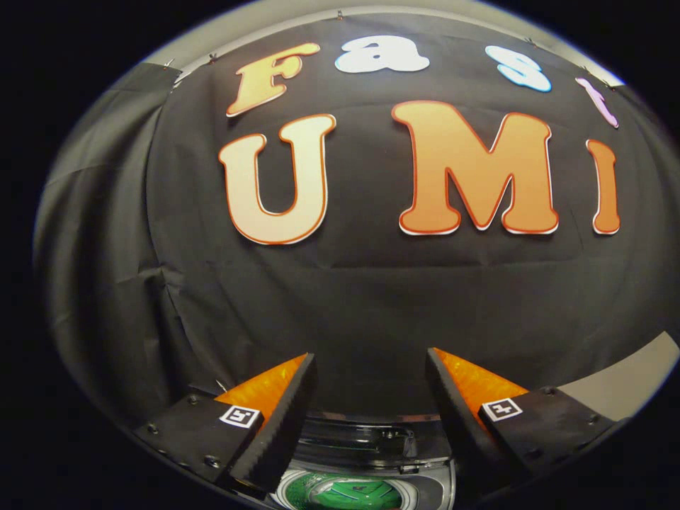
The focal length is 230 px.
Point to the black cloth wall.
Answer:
(369, 304)

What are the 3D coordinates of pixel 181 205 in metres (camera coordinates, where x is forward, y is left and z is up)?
(0.557, 0.474, 0.169)

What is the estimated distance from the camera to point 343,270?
475 mm

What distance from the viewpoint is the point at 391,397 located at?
54.0cm

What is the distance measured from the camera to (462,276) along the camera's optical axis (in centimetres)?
40.7

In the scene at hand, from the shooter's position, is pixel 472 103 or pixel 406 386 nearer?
pixel 472 103

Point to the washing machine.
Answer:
[363, 460]

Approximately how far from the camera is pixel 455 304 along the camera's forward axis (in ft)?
1.394

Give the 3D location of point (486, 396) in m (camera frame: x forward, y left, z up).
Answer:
(0.070, -0.063, -0.073)

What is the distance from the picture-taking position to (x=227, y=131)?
1.614ft

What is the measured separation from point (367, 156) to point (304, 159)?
0.132m

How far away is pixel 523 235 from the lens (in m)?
0.351

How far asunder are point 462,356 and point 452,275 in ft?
0.816

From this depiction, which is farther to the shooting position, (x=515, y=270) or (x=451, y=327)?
(x=451, y=327)

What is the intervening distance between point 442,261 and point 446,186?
164 mm

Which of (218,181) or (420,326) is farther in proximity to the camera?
(218,181)

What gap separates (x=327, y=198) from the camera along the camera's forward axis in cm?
44.8

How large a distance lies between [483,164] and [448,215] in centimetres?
13.8

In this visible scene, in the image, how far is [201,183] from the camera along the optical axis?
0.542 m
